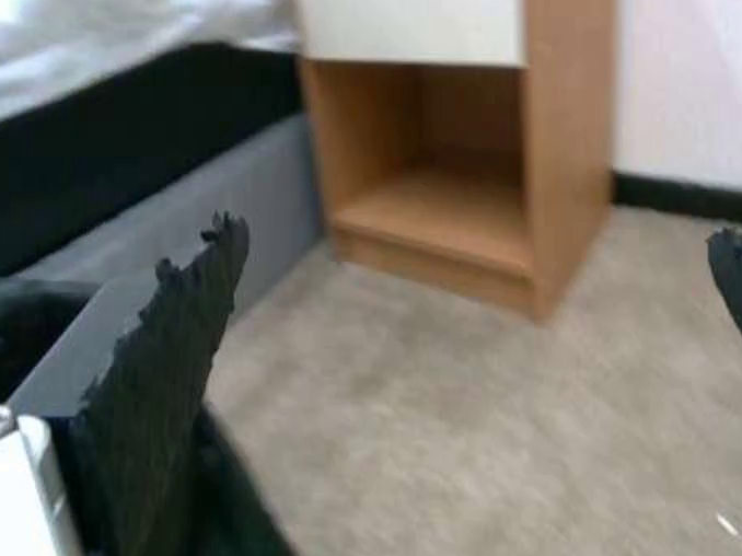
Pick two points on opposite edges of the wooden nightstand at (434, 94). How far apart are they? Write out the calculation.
Actual size ≈ 49.8 cm
Opposite edges: (304, 102), (614, 85)
Apparent size = √((614 − 304)² + (102 − 85)²) = 310 px
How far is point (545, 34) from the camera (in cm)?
65.7
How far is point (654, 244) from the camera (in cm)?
85.6
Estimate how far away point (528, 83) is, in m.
0.64
